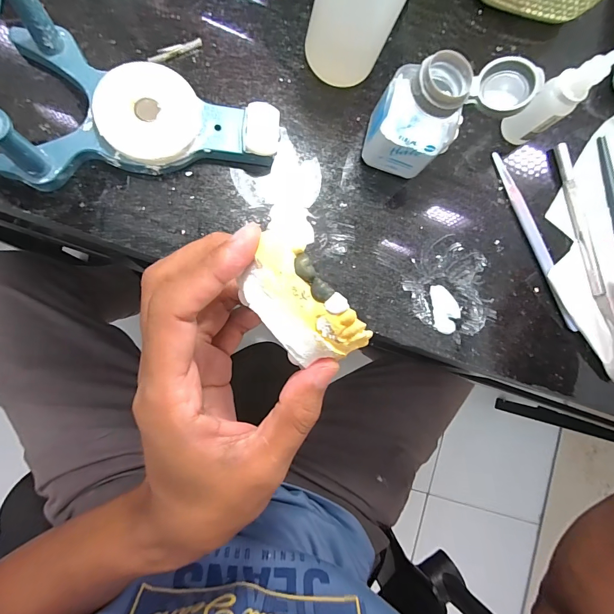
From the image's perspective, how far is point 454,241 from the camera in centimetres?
24.5

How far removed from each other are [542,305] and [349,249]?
0.149 meters

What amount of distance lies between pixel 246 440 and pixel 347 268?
0.124 meters

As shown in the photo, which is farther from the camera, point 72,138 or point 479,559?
point 479,559

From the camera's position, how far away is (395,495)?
46.6cm

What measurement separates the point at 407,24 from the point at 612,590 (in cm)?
42.8

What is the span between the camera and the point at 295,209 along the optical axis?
0.226 m

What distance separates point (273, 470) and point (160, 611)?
205mm

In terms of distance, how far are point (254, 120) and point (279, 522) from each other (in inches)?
14.51

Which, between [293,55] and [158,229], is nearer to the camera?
[158,229]

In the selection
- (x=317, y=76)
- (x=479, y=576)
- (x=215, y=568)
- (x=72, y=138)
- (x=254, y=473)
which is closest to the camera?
(x=254, y=473)

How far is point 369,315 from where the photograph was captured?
9.04 inches

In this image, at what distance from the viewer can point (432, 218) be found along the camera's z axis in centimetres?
24.4

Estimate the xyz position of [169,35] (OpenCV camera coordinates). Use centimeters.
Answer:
(-8.6, -16.9, 21.9)

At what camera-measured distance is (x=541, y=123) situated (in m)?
0.234

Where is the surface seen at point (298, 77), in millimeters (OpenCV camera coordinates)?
(-6, -152, 233)

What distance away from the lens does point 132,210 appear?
20.6 cm

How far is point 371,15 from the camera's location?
7.55 inches

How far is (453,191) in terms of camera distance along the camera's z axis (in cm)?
24.9

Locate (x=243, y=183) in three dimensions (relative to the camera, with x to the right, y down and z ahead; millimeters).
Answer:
(-40, -77, 220)

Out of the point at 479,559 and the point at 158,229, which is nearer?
the point at 158,229

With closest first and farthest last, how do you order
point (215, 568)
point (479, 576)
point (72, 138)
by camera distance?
point (72, 138), point (215, 568), point (479, 576)

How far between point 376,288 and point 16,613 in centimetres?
30.0
